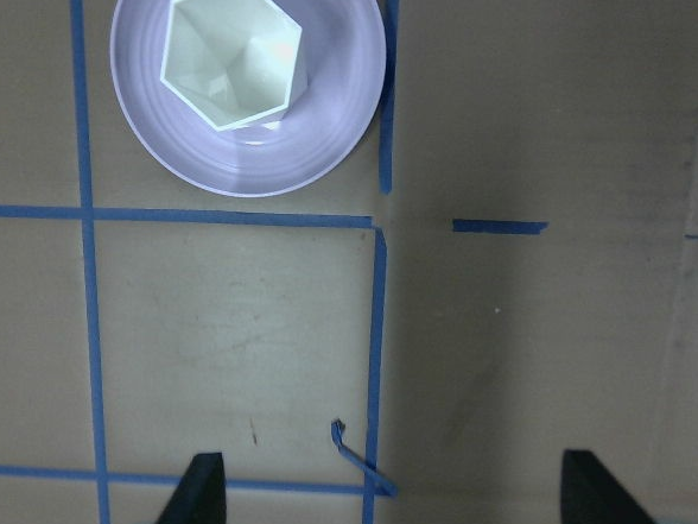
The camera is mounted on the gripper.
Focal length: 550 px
From the lens, pixel (17, 431) is about 49.4 centimeters away.
The camera's distance to pixel (459, 139) comes out to 42.2 centimeters.
Pixel (329, 278) lies at a distance from pixel (659, 434) of about 30.9 centimeters.
The distance separating pixel (17, 431) and pixel (114, 136) is roughly 28.1 centimeters.
The camera's distance to pixel (659, 434) comes out to 46.3 centimeters.
